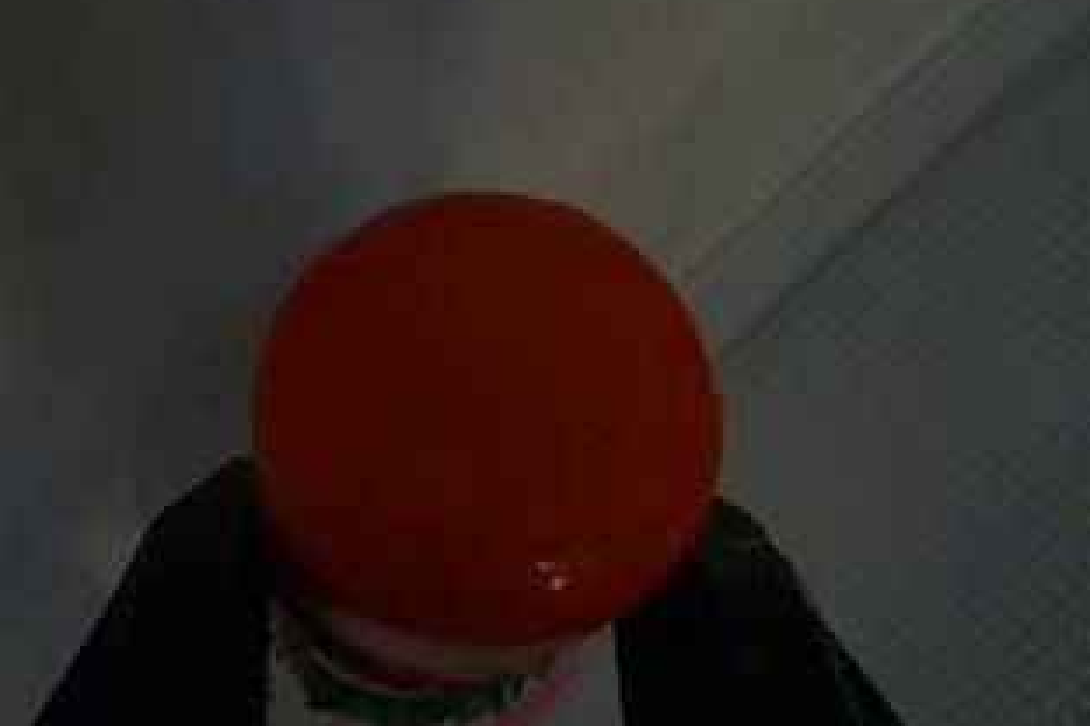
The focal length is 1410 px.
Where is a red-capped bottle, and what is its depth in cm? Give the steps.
Pixel: (487, 417)
Edges: (260, 485), (714, 485)
Span in the image = 714 - 260 = 454 px
Actual span ≈ 2.6 cm
Depth = focal length · actual span / span in the image = 1410 · 2.6 / 454 = 8.1 cm
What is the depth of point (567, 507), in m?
0.08
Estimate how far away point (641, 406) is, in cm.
8.0
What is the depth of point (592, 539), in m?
0.08
